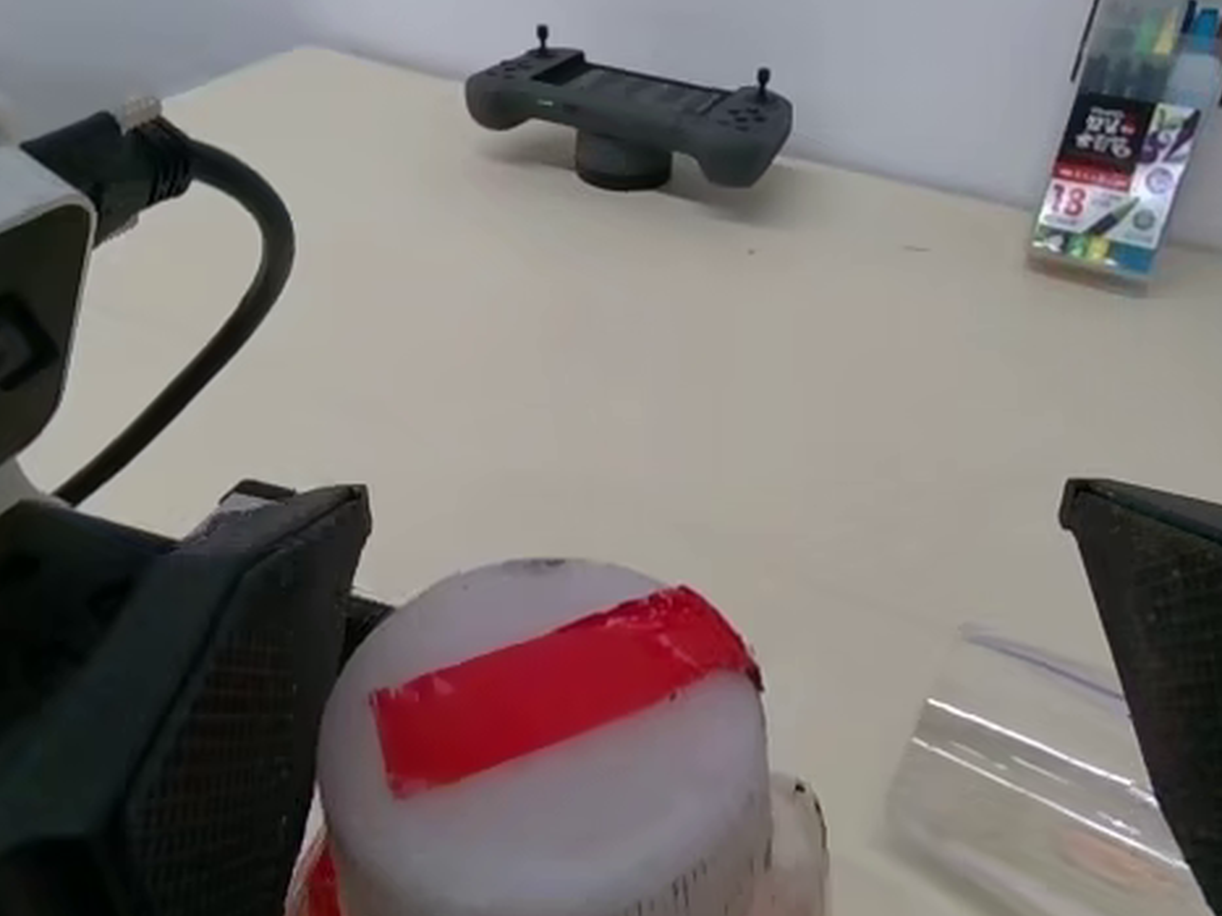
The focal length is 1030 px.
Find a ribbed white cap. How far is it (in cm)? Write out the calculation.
Pixel: (545, 799)
Edge pixels: (325, 817), (769, 791)
Apparent size = √((769 − 325)² + (817 − 791)²) = 445 px
Actual size ≈ 3.8 cm
Depth = focal length × actual size / apparent size = 1030 × 3.8 / 445 = 8.8 cm
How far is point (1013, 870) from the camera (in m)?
0.285
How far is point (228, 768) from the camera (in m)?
0.068
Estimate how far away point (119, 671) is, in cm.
6.4
